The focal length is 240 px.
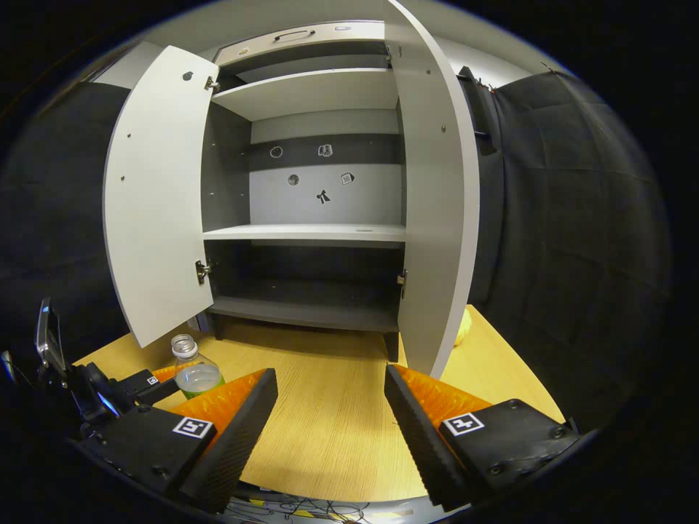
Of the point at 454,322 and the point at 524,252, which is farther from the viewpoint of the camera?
the point at 524,252

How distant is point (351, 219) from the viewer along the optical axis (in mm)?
677

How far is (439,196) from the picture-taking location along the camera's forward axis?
0.24m

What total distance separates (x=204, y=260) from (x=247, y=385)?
49.1 cm

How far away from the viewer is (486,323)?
0.69m

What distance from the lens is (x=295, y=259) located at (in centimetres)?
74.0

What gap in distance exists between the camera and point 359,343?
626 mm

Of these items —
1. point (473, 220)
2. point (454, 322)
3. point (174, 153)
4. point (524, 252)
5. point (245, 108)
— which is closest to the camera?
point (473, 220)

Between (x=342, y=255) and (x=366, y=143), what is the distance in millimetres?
399

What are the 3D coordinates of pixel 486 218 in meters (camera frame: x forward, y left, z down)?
(1.015, -0.699, -0.249)

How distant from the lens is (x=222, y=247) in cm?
57.1

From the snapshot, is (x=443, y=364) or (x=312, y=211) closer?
(x=443, y=364)

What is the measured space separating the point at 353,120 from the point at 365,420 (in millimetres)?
874

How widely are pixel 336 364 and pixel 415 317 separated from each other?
11.93 inches

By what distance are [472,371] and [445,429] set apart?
544mm

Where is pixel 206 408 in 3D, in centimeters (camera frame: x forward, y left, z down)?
(7.6, 6.8, 8.2)

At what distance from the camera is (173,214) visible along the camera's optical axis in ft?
1.23

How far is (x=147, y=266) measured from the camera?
0.32 m

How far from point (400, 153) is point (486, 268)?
82.5 centimetres

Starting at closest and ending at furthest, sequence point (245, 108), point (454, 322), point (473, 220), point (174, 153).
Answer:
1. point (473, 220)
2. point (454, 322)
3. point (174, 153)
4. point (245, 108)

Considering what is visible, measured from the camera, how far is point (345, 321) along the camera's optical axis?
52.7cm

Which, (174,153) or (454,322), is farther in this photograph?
(174,153)

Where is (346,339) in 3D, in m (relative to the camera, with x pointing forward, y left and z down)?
(0.641, 0.006, 0.254)
